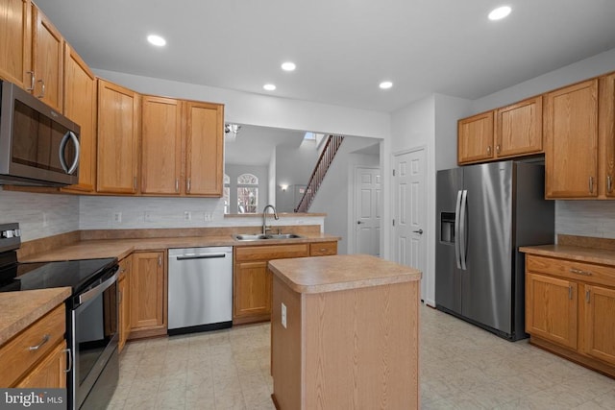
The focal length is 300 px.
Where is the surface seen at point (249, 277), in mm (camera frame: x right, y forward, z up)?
(-619, 3156, -768)

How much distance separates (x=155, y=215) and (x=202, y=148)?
944 mm

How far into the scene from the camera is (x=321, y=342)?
1.49 m

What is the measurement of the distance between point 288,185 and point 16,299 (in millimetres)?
8400

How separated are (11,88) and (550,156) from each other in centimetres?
402

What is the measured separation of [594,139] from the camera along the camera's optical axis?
2.57 m

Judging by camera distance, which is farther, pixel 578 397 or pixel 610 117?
pixel 610 117

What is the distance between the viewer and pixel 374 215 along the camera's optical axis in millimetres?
6395

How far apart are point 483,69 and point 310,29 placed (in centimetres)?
197

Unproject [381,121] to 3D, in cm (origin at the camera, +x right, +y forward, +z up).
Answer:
(114, 455, 128)

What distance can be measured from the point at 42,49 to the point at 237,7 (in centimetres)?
127

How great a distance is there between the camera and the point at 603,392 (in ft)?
6.84

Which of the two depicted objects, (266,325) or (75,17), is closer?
(75,17)

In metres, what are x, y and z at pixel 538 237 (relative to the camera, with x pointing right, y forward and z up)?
(2.36, 3.03, -0.33)

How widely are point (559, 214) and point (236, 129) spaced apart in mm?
6485

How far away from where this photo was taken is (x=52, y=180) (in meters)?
1.66

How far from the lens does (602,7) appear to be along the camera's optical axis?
7.03 ft

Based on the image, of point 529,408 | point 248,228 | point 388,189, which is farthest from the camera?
point 388,189

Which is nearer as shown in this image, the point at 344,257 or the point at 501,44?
the point at 344,257

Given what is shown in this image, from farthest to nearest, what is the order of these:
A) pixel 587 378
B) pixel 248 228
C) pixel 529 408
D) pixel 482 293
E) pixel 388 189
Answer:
pixel 388 189 > pixel 248 228 > pixel 482 293 > pixel 587 378 > pixel 529 408

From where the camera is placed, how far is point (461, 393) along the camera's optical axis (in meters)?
2.06

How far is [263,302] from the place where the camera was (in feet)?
10.6

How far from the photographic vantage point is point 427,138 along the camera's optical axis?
3.86 meters
